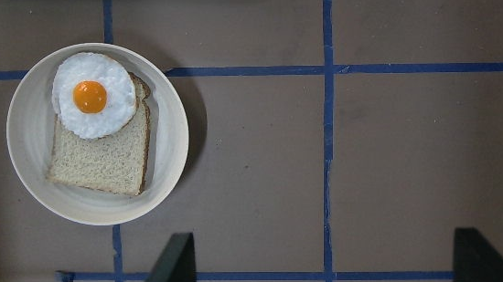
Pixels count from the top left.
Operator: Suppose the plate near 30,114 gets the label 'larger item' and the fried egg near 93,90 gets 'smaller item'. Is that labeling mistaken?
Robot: No
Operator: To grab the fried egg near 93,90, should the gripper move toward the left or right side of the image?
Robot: Left
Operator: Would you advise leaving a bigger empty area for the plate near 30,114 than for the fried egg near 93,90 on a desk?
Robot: Yes
